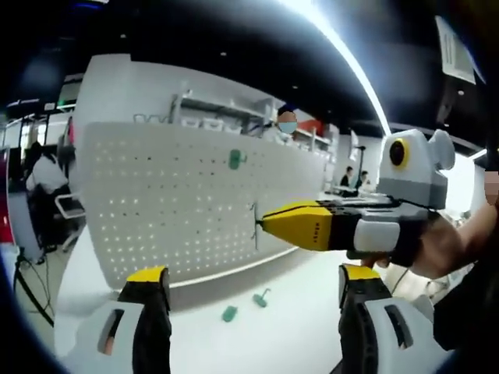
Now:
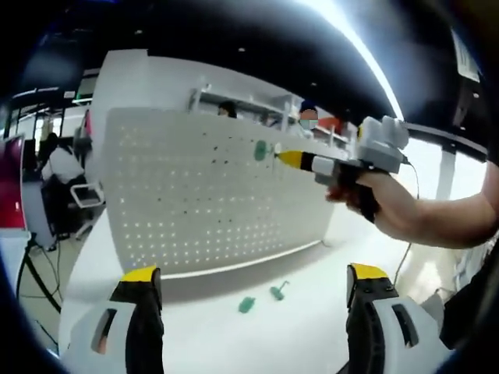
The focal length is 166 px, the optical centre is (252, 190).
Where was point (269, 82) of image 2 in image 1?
[250, 86]
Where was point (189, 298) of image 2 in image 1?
[174, 309]
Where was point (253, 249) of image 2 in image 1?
[233, 258]
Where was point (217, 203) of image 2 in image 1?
[196, 214]
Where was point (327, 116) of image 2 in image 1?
[308, 118]
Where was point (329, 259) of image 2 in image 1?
[312, 263]
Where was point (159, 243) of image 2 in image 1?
[140, 256]
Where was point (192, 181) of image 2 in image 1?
[168, 194]
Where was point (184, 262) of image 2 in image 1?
hidden
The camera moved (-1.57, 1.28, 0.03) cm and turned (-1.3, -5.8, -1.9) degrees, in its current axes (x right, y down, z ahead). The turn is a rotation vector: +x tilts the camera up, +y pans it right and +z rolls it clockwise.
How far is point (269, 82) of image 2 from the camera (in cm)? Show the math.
Same point in image 1: (250, 86)
Lens distortion: too large to triangulate
Depth by eye: about 287.9 cm
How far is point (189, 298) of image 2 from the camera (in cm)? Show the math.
Same point in image 1: (174, 309)
Lens distortion: too large to triangulate
Depth by eye: about 28.8 cm
